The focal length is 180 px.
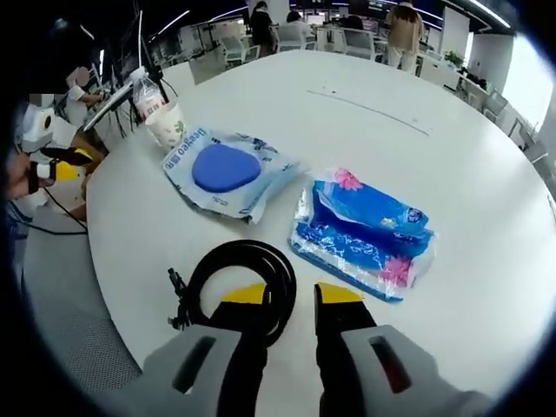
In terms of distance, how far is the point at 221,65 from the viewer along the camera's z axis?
3.287 metres

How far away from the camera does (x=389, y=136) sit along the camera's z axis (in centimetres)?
26.1

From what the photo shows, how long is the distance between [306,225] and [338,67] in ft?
2.080

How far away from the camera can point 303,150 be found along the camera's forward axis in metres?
0.250

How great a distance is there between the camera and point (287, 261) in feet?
0.532

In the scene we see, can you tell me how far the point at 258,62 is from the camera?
614mm

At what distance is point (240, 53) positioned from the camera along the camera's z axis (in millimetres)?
2255

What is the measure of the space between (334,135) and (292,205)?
0.471ft

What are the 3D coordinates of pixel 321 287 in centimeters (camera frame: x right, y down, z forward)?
(2.0, 4.9, 9.7)

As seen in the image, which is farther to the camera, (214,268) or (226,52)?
(226,52)

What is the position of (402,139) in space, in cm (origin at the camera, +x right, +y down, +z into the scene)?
(19.9, -11.0, 25.7)

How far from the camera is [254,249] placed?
0.170 metres

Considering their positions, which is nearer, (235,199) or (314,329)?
(314,329)

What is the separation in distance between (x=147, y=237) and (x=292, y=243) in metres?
0.192

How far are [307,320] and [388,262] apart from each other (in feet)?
0.296

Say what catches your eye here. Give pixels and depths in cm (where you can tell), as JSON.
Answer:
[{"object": "water bottle", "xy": [148, 87]}, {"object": "paper cup", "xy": [167, 128], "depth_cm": 23.0}, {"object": "blue tissue pack", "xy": [363, 232], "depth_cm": 15.6}, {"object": "coiled black cable", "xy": [235, 282]}, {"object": "white table", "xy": [486, 216]}]

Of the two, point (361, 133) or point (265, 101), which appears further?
point (265, 101)

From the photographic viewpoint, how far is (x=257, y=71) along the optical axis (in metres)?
0.520
